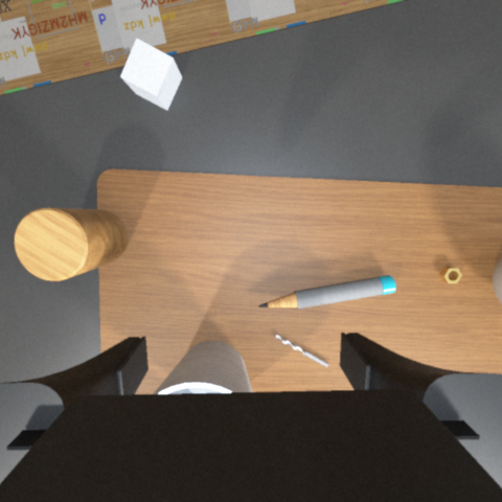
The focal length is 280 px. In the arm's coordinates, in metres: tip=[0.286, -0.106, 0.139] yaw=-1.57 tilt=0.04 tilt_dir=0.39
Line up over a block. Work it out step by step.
Block: pixel (152, 74)
Where the gripper would land: (245, 287)
Offset right in the picture ~ -0.062 m
Offset up in the picture ~ 0.160 m
Picture right, in the arm's axes = (cos(yaw), sin(yaw)) = (cos(-1.57), sin(-1.57)) = (0.001, -1.000)
Picture up, in the arm's axes = (-sin(yaw), cos(yaw)) = (1.000, 0.001)
Move = offset right * picture right + offset up * picture up = -0.062 * (0.001, -1.000) + 0.160 * (1.000, 0.001) = (0.160, 0.062) m
Goal = tip + move = (0.286, -0.106) + (0.160, 0.062) = (0.446, -0.044) m
Distance to move = sqrt(0.160**2 + 0.062**2) = 0.172 m
Lined up to begin with (within 0.02 m)? 0.172 >= 0.02, so no
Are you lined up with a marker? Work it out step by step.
Marker: pixel (335, 293)
Where the gripper would land: (245, 287)
Offset right in the picture ~ 0.073 m
Offset up in the picture ~ -0.003 m
Picture right, in the arm's axes = (cos(yaw), sin(yaw)) = (cos(-1.57), sin(-1.57)) = (0.001, -1.000)
Picture up, in the arm's axes = (-sin(yaw), cos(yaw)) = (1.000, 0.001)
Move = offset right * picture right + offset up * picture up = 0.073 * (0.001, -1.000) + (-0.003) * (1.000, 0.001) = (-0.003, -0.073) m
Goal = tip + move = (0.286, -0.106) + (-0.003, -0.073) = (0.283, -0.179) m
Distance to move = sqrt((-0.003)**2 + (-0.073)**2) = 0.073 m
Lined up (within 0.02 m)? 0.073 >= 0.02, so no
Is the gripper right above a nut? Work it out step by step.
Nut: pixel (454, 276)
Where the gripper would land: (245, 287)
Offset right in the picture ~ 0.179 m
Offset up in the picture ~ 0.007 m
Picture right, in the arm's axes = (cos(yaw), sin(yaw)) = (cos(-1.57), sin(-1.57)) = (0.001, -1.000)
Picture up, in the arm's axes = (-sin(yaw), cos(yaw)) = (1.000, 0.001)
Move = offset right * picture right + offset up * picture up = 0.179 * (0.001, -1.000) + 0.007 * (1.000, 0.001) = (0.007, -0.179) m
Goal = tip + move = (0.286, -0.106) + (0.007, -0.179) = (0.293, -0.285) m
Distance to move = sqrt(0.007**2 + (-0.179)**2) = 0.179 m
Lined up (within 0.02 m)? 0.179 >= 0.02, so no
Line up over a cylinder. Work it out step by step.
Cylinder: pixel (68, 241)
Where the gripper would land: (245, 287)
Offset right in the picture ~ -0.110 m
Offset up in the picture ~ 0.047 m
Picture right, in the arm's axes = (cos(yaw), sin(yaw)) = (cos(-1.57), sin(-1.57)) = (0.001, -1.000)
Picture up, in the arm's axes = (-sin(yaw), cos(yaw)) = (1.000, 0.001)
Move = offset right * picture right + offset up * picture up = -0.110 * (0.001, -1.000) + 0.047 * (1.000, 0.001) = (0.047, 0.110) m
Goal = tip + move = (0.286, -0.106) + (0.047, 0.110) = (0.333, 0.004) m
Distance to move = sqrt(0.047**2 + 0.110**2) = 0.120 m
Lined up to begin with (within 0.02 m)? 0.120 >= 0.02, so no
